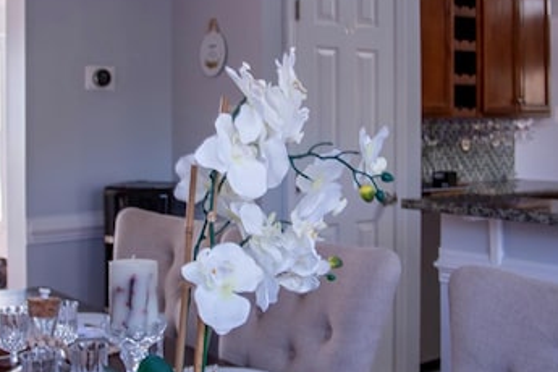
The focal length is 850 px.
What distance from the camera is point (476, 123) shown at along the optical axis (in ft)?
17.7

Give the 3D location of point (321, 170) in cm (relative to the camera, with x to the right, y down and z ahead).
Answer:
(5, -2, 94)

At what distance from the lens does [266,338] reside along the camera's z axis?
1.91 meters

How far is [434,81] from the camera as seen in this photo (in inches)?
184

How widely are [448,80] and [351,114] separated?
1.04 meters

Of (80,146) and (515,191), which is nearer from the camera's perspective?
(80,146)

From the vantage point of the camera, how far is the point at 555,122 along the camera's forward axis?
6006 mm

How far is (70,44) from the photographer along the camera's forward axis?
385cm

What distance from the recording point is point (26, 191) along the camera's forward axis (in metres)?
3.76

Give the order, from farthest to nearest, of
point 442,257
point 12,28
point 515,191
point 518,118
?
point 518,118 → point 515,191 → point 12,28 → point 442,257

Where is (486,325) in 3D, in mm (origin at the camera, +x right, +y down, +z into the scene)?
(355, 240, 1472)

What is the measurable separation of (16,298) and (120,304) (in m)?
1.40

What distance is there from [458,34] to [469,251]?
253 centimetres

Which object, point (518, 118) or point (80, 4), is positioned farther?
point (518, 118)

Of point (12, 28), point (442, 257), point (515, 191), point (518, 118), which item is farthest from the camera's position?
point (518, 118)

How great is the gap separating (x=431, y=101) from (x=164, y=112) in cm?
149

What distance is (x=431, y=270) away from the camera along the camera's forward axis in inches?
183

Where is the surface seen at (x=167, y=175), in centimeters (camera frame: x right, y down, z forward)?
(-56, -5, 425)

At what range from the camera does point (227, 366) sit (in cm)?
176

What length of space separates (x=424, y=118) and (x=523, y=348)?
3.49 meters

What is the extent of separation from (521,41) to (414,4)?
1.35 meters

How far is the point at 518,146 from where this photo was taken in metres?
5.77

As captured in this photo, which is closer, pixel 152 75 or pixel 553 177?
pixel 152 75
